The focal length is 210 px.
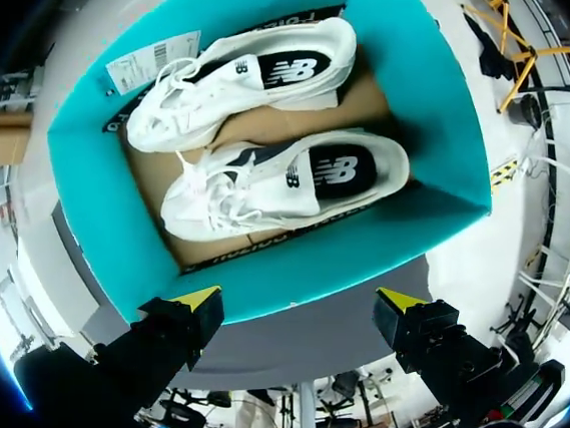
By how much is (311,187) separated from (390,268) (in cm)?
8.6

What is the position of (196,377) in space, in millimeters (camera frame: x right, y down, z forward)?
(-267, 470, 442)

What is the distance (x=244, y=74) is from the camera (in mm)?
158

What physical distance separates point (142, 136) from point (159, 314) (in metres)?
0.231

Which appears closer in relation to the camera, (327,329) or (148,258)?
(148,258)

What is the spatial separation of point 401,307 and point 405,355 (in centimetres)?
2.4

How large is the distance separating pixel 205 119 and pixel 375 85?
0.216m

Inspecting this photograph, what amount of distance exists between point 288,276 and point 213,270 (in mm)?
129

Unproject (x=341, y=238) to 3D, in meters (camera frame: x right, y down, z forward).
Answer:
(0.058, 0.025, 0.215)

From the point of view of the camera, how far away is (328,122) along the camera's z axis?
0.812 ft

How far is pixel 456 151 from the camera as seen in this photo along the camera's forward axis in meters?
0.148

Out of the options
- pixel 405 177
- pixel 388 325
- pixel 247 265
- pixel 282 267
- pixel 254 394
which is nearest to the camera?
pixel 388 325

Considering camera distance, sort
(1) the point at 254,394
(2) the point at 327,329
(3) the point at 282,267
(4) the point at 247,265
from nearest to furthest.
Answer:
(3) the point at 282,267
(4) the point at 247,265
(2) the point at 327,329
(1) the point at 254,394

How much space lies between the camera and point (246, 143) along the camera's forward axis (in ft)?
0.811

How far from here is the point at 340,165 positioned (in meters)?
0.226

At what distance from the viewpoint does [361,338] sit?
0.362 m

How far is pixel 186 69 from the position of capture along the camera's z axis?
0.157m

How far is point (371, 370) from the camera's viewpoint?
1.471 meters

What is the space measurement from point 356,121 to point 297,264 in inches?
7.48

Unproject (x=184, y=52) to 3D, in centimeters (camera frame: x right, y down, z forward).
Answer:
(-12.3, -19.0, 17.6)

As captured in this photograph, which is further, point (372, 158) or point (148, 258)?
point (148, 258)

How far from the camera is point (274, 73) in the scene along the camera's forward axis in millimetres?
197

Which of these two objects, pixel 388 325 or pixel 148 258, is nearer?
pixel 388 325
